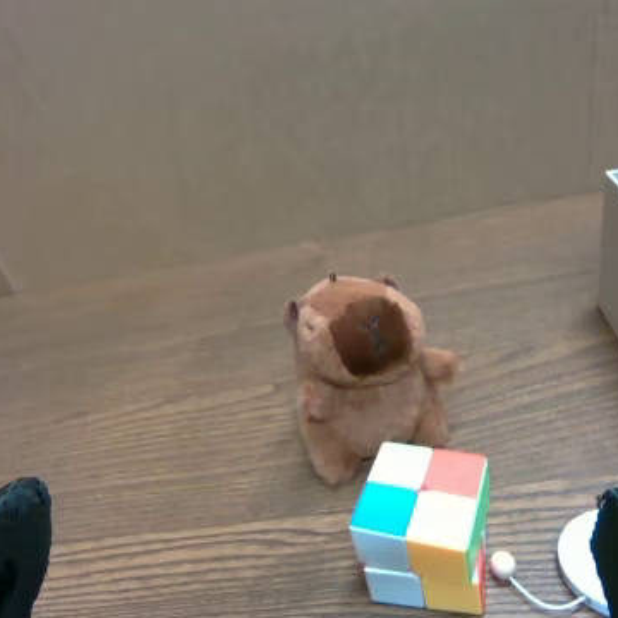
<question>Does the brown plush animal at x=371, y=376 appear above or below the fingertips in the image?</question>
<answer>above</answer>
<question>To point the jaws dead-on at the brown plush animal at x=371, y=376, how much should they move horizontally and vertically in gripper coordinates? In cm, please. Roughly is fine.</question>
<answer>2 cm right; 8 cm down</answer>
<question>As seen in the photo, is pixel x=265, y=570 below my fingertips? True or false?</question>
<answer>true</answer>
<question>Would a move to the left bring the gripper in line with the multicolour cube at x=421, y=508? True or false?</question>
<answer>false</answer>
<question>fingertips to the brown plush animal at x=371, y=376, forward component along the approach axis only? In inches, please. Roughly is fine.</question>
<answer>6 in</answer>
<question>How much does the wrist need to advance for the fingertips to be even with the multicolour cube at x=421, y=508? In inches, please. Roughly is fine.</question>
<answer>4 in</answer>
